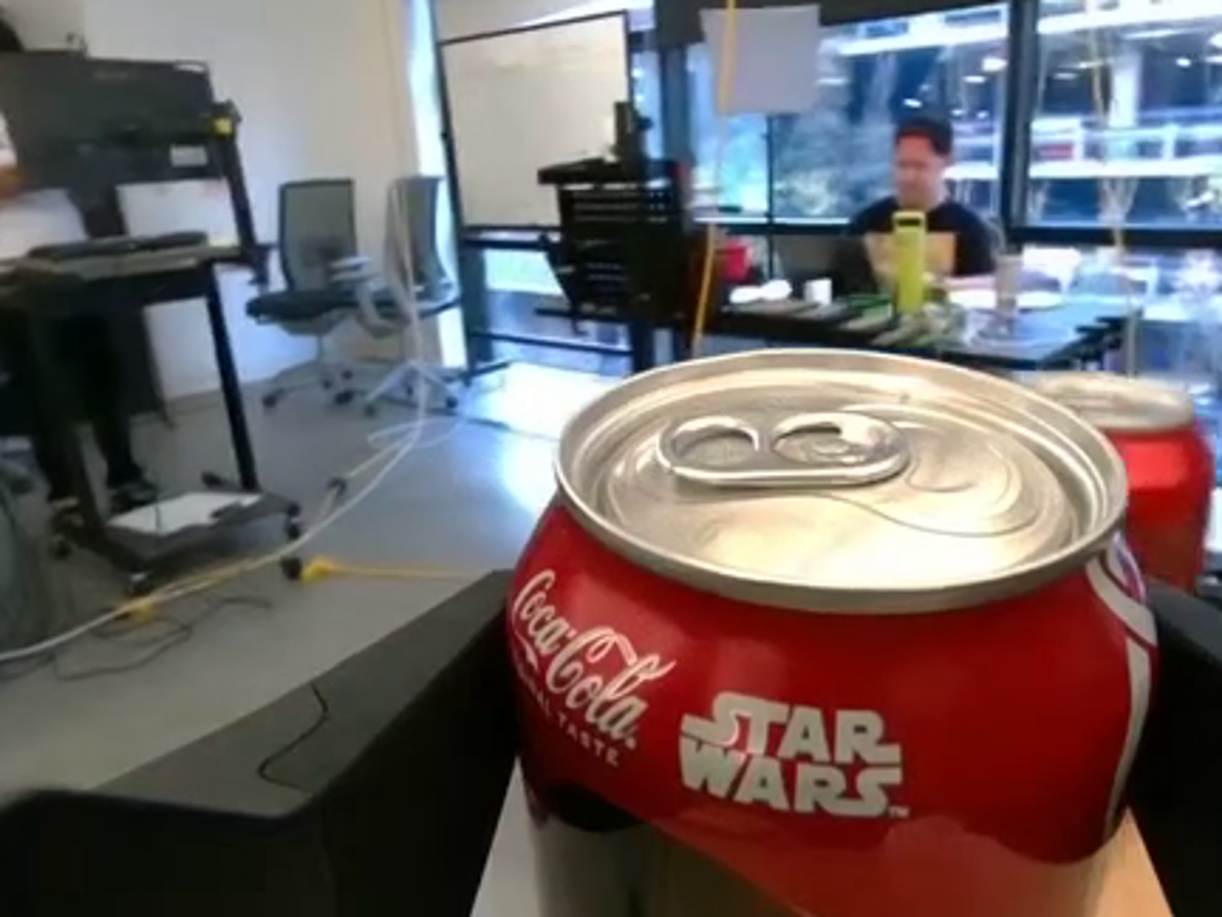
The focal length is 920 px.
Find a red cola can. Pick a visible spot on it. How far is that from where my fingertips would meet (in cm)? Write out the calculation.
Where the fingertips would meet: pixel (766, 619), depth ≈ 11.0 cm
Red cola can: pixel (833, 638), depth ≈ 7.3 cm
Forward = object depth - fingertip depth = 7.3 - 11.0 = -3.7 cm
Right of the fingertips ≈ 0.2 cm
Down from the fingertips ≈ -0.5 cm
Straight-line distance = √(forward² + right² + down²) = √((-3.7)² + 0.2² + (-0.5)²) = 3.7 cm
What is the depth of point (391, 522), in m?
3.18
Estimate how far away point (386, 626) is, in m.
2.48
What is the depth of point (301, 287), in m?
4.16
